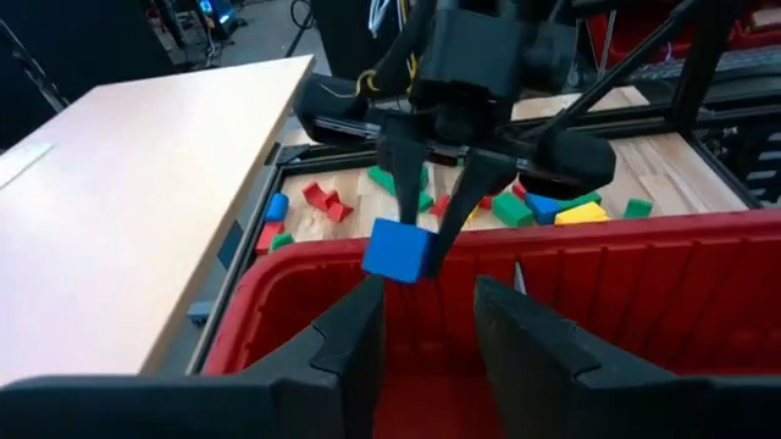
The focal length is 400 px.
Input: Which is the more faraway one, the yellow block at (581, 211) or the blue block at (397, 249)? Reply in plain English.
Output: Of the yellow block at (581, 211) and the blue block at (397, 249), the one sitting further away is the yellow block.
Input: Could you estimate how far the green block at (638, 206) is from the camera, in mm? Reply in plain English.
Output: The z-distance from the camera to the green block at (638, 206) is 543 mm.
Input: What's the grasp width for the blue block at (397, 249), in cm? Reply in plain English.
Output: For the blue block at (397, 249), the width is 3.3 cm.
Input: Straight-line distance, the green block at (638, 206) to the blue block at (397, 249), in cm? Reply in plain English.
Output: A string stretched from the green block at (638, 206) to the blue block at (397, 249) would measure 46.9 cm.
